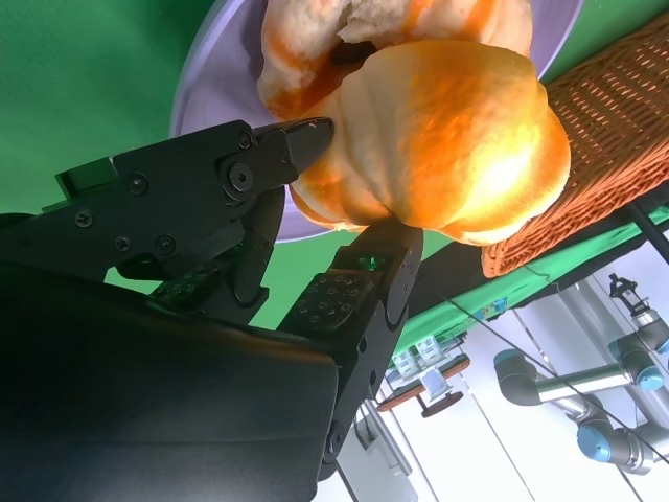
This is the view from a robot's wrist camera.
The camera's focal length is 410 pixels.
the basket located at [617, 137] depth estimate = 9.5 inches
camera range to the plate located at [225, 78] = 6.0 inches
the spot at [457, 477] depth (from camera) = 63.3 inches
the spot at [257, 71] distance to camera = 6.2 inches
